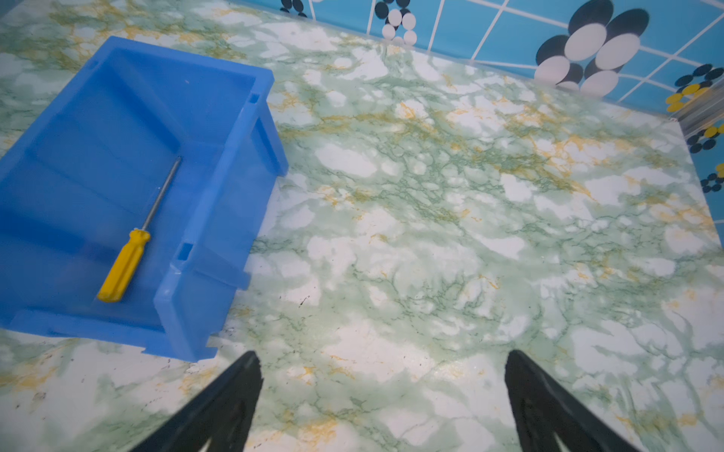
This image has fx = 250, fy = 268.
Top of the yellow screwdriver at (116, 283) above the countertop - 1.9 cm
